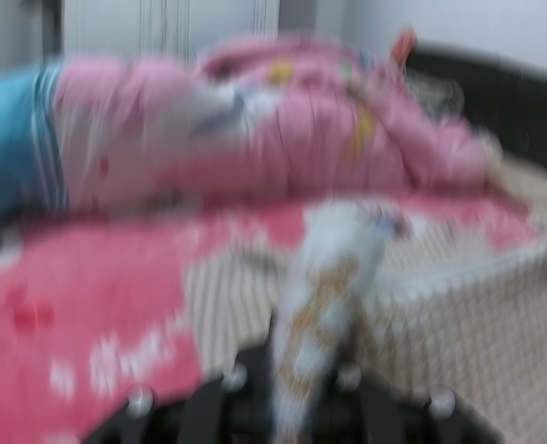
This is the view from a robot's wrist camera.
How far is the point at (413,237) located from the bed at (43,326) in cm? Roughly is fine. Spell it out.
Fifty-two centimetres.

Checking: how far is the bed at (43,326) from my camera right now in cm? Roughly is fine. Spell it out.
Twenty-nine centimetres.

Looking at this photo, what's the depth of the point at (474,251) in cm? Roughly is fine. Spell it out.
Thirty-seven centimetres.

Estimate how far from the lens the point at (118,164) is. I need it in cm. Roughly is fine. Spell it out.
Forty-six centimetres.

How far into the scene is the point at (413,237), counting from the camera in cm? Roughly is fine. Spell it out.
Thirty-nine centimetres.

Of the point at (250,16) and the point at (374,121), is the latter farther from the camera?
Nope.

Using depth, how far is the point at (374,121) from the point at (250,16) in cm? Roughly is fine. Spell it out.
One hundred eighty centimetres.

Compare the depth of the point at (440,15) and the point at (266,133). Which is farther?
The point at (440,15).

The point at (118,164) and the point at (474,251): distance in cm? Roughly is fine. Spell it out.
Fifty-eight centimetres.

